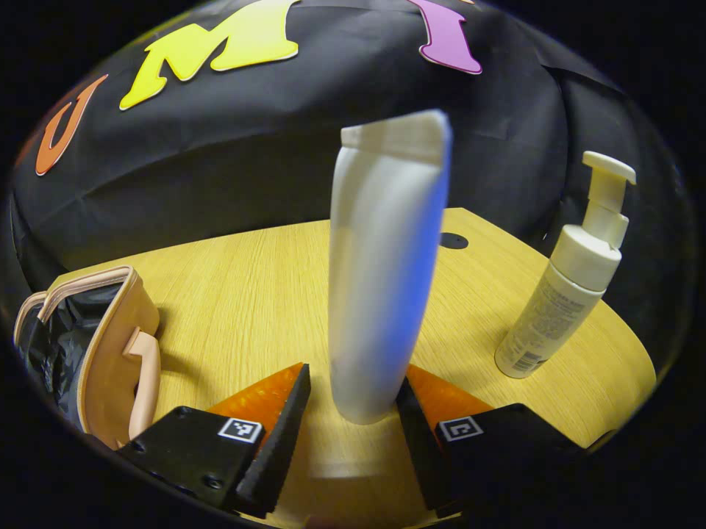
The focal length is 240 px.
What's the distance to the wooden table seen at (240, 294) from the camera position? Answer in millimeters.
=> about 229 mm
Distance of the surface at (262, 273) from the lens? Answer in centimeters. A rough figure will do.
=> about 26 cm
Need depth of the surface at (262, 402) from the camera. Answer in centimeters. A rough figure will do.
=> about 9 cm
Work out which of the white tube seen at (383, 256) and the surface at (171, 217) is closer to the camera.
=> the white tube seen at (383, 256)
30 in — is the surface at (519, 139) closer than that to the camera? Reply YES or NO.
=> YES
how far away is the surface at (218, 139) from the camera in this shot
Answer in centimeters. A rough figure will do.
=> about 25 cm
